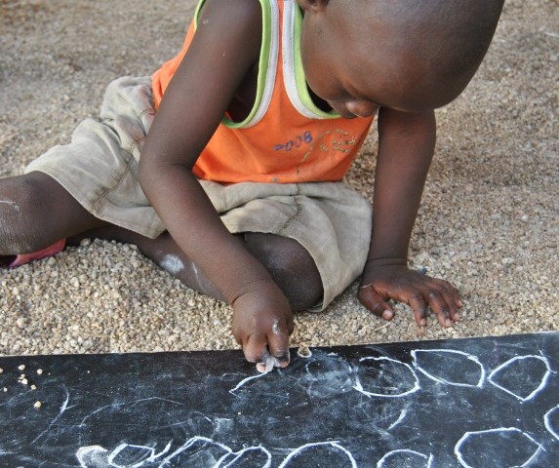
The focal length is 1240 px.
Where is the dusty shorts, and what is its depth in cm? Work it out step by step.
Pixel: (236, 203)
Edges: (55, 147), (368, 247)
Apparent size = sqrt((368 - 55)**2 + (247 - 147)**2) = 329 px
Real size ~ 32.0 cm
Distance from the camera = focal length * real size / apparent size = 1240 * 32.0 / 329 = 120.6 cm
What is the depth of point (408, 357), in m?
1.072
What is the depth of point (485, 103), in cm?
153.5
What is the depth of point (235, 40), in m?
1.084
